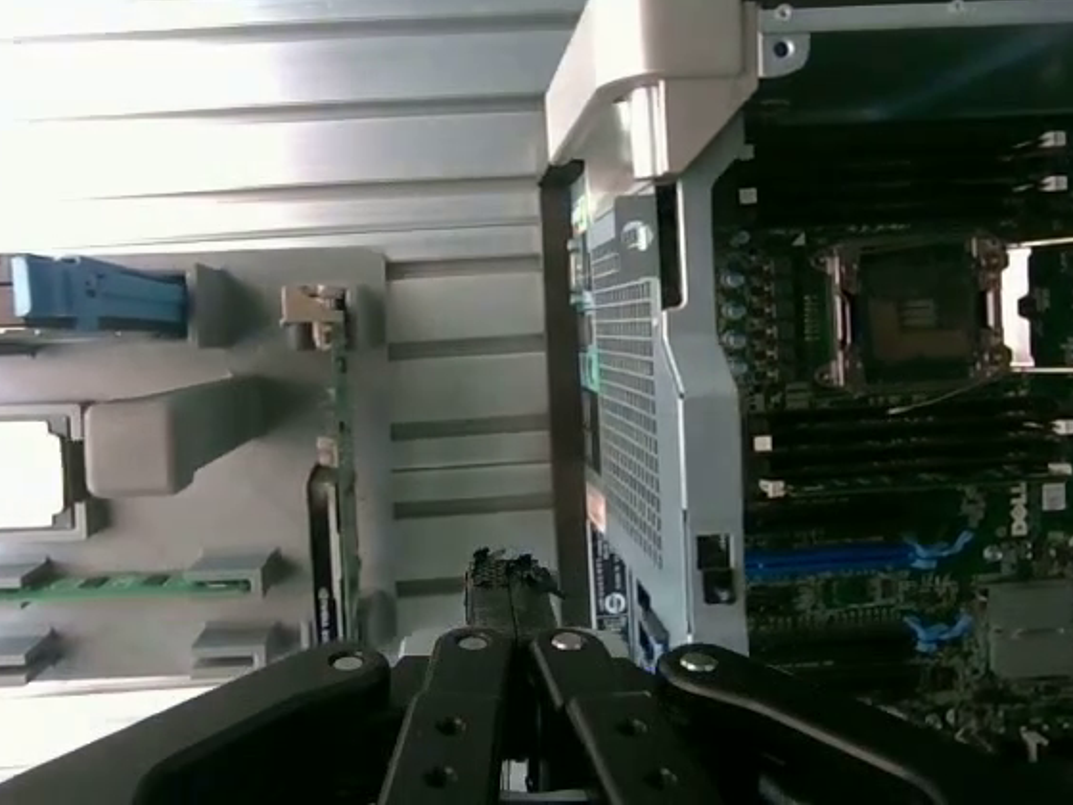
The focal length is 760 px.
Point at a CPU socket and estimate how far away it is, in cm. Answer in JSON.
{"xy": [914, 301], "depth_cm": 36.2}
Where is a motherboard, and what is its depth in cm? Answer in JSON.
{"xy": [901, 263], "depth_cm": 36.1}
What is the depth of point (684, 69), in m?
0.205
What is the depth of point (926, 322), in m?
0.362
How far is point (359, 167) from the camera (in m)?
0.371
